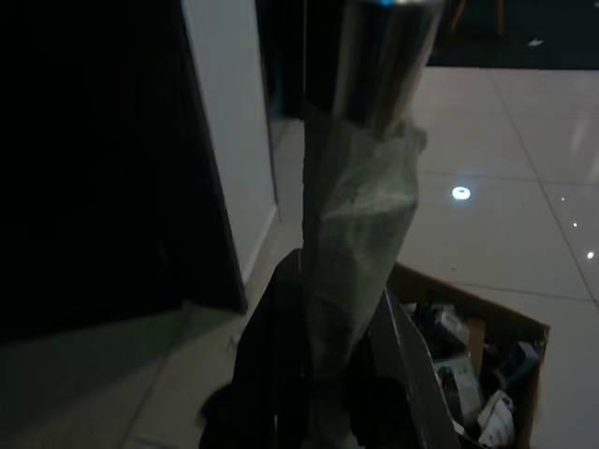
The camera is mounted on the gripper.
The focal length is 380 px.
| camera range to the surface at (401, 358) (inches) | 2.6 |
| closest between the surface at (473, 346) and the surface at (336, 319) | surface at (336, 319) |
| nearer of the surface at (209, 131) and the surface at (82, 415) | surface at (209, 131) |
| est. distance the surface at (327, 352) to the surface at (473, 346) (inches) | 31.7 |
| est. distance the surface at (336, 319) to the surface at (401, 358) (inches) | 0.6 |
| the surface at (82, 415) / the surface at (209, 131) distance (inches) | 27.1 |
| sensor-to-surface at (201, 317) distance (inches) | 39.6 |
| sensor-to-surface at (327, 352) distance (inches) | 2.7 |
